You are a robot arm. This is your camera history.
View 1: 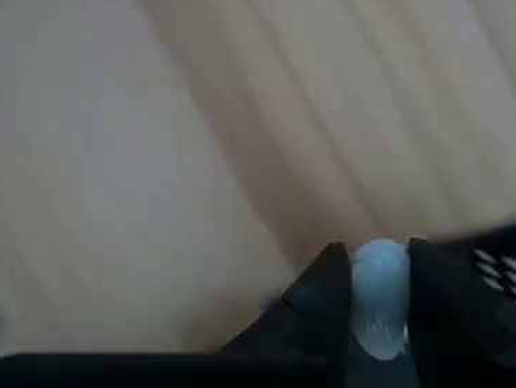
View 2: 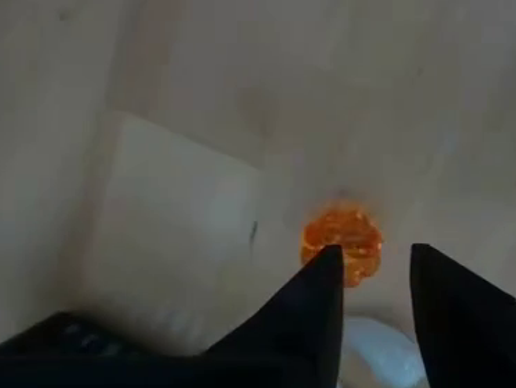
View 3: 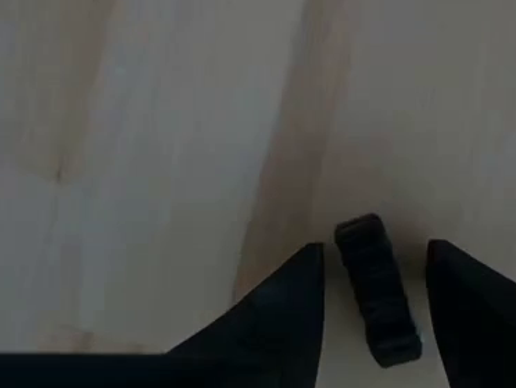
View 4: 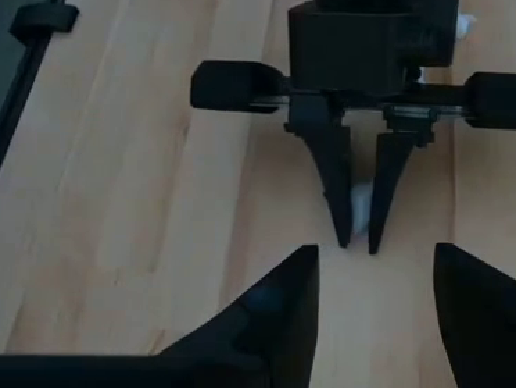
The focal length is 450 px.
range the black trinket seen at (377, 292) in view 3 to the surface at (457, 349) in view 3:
0.9 inches.
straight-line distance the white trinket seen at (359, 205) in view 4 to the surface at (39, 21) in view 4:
12.8 inches.
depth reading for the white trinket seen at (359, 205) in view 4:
10.5 inches.
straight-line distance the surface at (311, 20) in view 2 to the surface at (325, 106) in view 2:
0.8 inches.
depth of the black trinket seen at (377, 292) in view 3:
3.9 inches.
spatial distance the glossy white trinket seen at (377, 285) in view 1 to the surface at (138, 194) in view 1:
6.5 inches.
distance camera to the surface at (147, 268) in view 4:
11.9 inches.
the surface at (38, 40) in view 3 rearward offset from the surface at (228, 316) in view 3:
1.5 inches.
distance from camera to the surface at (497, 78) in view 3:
3.8 inches.
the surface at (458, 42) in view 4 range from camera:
11.6 inches.
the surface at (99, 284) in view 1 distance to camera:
9.5 inches.
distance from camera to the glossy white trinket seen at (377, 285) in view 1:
3.8 inches.
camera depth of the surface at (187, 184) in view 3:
4.2 inches.
